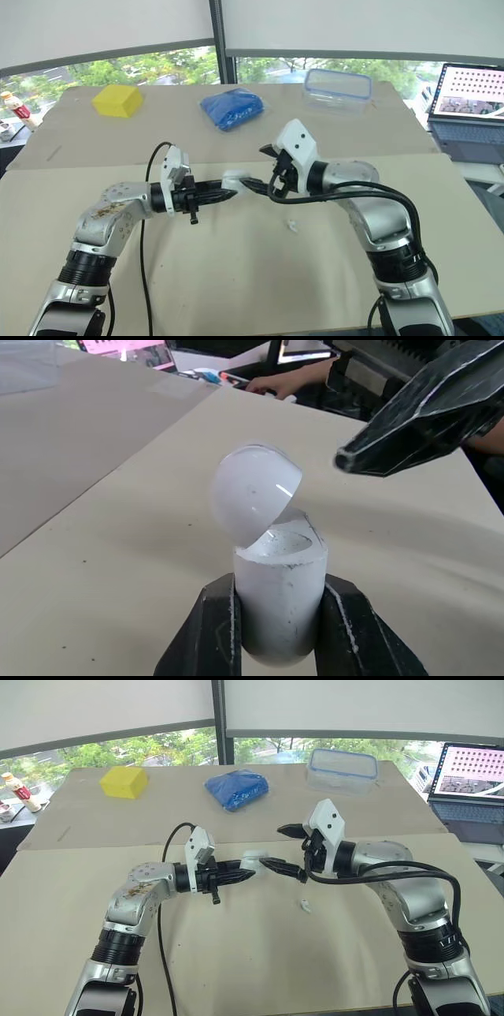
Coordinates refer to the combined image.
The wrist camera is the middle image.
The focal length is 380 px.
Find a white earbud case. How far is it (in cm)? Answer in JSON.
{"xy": [277, 590], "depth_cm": 7.5}
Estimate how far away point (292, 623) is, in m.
0.079
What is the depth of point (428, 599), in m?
0.259
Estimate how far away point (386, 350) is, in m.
0.123
